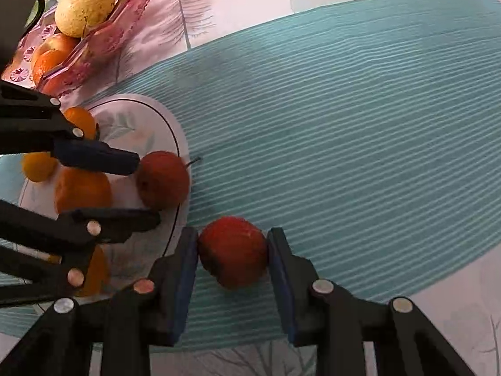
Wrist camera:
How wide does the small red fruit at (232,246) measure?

about 3.2 centimeters

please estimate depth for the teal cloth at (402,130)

about 13.8 centimeters

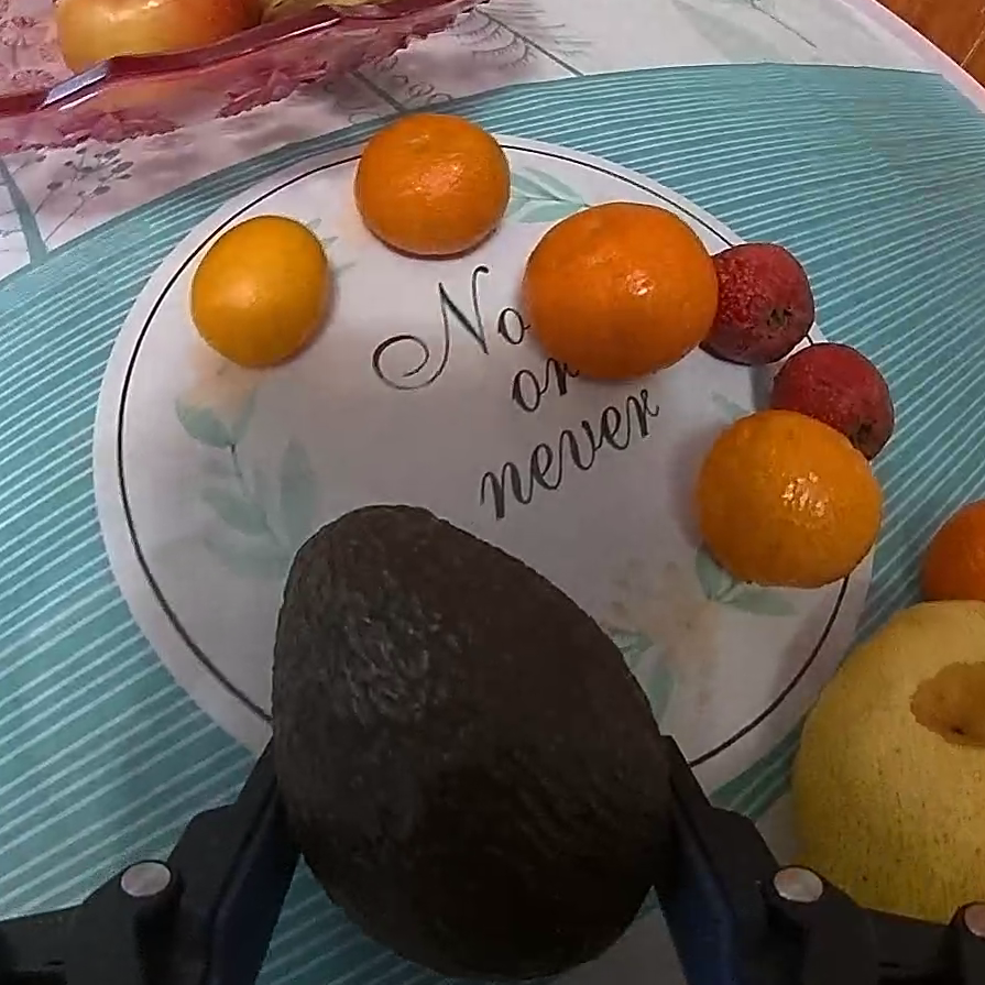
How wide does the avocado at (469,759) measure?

about 5.5 centimeters

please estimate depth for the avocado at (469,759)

about 7.9 centimeters

